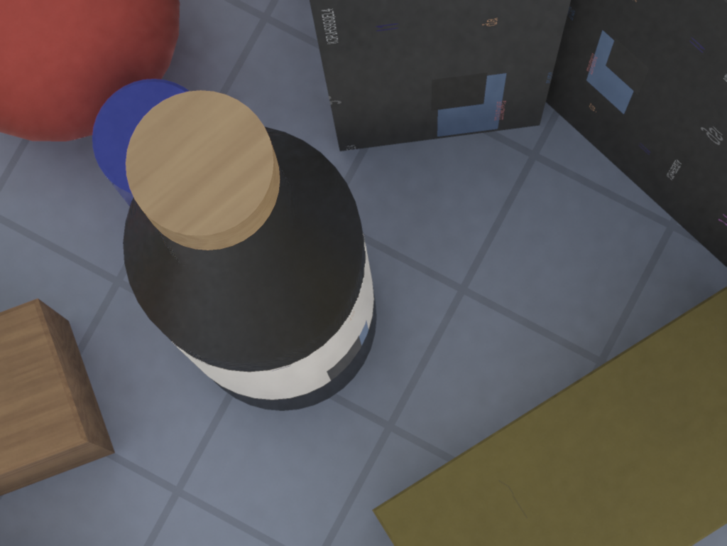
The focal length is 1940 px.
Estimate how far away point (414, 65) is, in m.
0.534
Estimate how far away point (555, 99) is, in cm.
61.4
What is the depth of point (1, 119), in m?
0.584
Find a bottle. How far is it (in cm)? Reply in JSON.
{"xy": [247, 252], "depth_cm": 42.0}
